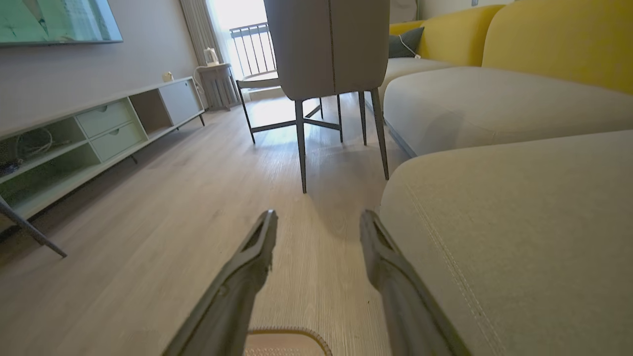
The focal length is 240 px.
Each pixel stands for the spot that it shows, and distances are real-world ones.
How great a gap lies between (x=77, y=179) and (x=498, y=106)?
203.1cm

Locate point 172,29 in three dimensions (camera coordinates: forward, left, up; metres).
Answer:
(3.094, 1.844, 1.900)

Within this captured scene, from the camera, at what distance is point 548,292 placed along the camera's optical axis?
0.213 m

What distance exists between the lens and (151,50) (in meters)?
2.700

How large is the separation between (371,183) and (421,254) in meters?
0.780

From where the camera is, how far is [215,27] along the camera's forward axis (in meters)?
3.355

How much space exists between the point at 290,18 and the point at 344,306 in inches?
34.31

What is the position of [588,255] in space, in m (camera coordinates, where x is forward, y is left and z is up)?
(0.225, -0.263, -0.076)

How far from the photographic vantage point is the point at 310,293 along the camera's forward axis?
663 millimetres

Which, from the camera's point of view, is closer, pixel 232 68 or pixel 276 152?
pixel 276 152

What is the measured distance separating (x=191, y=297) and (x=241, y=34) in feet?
12.649

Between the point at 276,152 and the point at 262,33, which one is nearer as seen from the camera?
the point at 276,152

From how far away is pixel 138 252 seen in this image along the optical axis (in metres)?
0.957

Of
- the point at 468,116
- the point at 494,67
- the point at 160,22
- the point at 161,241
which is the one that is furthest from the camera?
the point at 160,22

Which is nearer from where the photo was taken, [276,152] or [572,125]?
[572,125]

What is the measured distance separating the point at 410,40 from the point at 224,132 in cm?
200.0

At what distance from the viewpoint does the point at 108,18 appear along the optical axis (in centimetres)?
214.2

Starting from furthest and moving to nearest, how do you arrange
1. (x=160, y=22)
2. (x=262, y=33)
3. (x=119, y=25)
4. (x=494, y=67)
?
(x=262, y=33) → (x=160, y=22) → (x=119, y=25) → (x=494, y=67)

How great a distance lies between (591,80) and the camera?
0.883 meters

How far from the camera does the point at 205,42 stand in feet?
11.276

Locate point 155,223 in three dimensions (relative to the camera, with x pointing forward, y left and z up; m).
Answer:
(1.125, 0.744, -0.217)

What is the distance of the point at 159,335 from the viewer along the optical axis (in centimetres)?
62.4

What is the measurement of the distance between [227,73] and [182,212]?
2.844 metres
